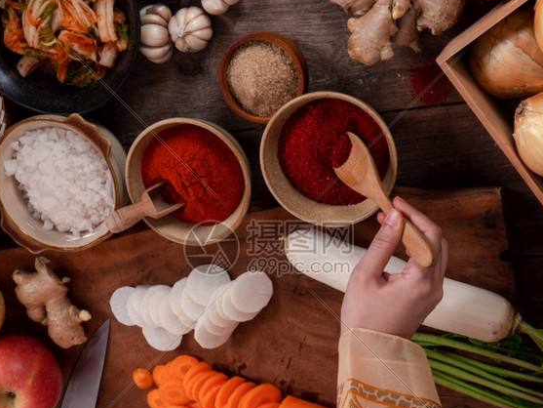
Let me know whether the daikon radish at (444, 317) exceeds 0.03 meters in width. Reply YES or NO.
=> YES
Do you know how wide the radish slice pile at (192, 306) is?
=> 0.066 meters
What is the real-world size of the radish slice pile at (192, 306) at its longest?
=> 0.141 meters
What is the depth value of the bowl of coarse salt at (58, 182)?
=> 0.770 meters
